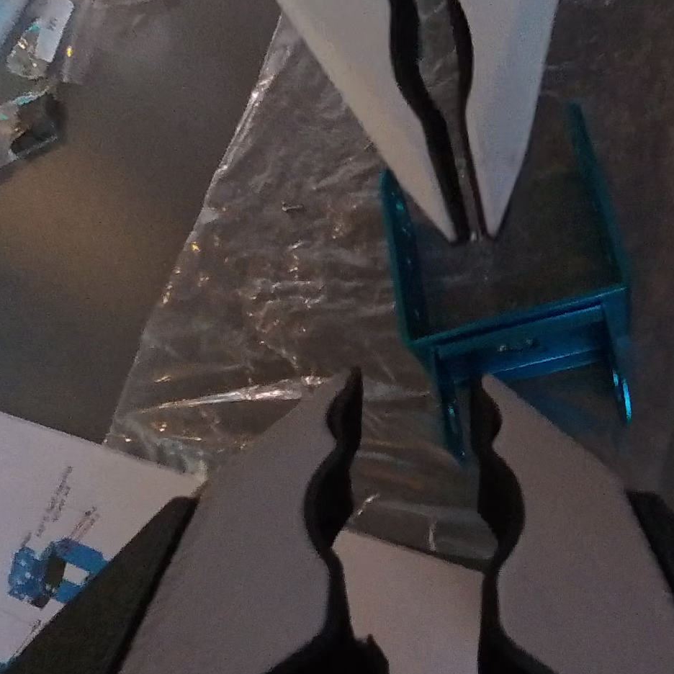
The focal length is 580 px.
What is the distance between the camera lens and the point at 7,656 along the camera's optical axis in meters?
0.191

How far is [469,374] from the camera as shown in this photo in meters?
0.152

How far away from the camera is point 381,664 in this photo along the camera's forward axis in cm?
13.6

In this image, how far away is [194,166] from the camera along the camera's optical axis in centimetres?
25.3

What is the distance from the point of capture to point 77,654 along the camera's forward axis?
69 mm

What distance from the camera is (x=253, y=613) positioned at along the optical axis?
0.072 m

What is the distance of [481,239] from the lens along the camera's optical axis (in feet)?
0.585

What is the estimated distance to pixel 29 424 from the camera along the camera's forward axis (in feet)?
0.760

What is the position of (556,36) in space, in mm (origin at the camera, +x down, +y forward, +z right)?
(-95, 199, 74)

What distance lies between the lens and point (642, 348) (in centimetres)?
14.2
